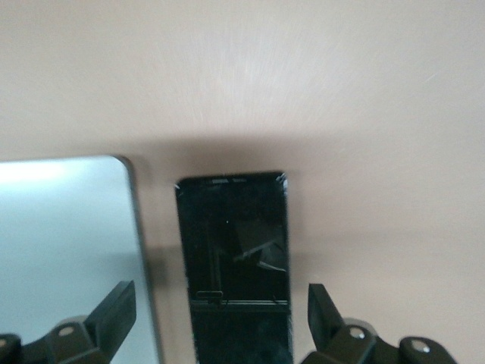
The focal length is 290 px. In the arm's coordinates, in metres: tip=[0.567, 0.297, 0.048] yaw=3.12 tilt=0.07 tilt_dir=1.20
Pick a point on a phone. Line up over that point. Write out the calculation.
Phone: pixel (233, 258)
Where the gripper would land: (229, 261)
Gap right in the image ≈ 0.003 m
Gap up in the image ≈ 0.003 m
Image right, in the arm's axes = (cos(yaw), sin(yaw)) = (cos(3.12), sin(3.12)) = (-1.000, 0.022)
Image up, in the arm's axes = (-sin(yaw), cos(yaw)) = (-0.022, -1.000)
Move = gap right × image right + gap up × image up = 0.003 × (-1.000, 0.022) + 0.003 × (-0.022, -1.000) = (-0.003, -0.003) m
Target = tip + move = (0.567, 0.297) + (-0.003, -0.003) = (0.564, 0.294) m
Distance to move = √((-0.003)² + (-0.003)²) = 0.004 m
Lined up before the move (within 0.02 m)? 0.004 < 0.02, so yes
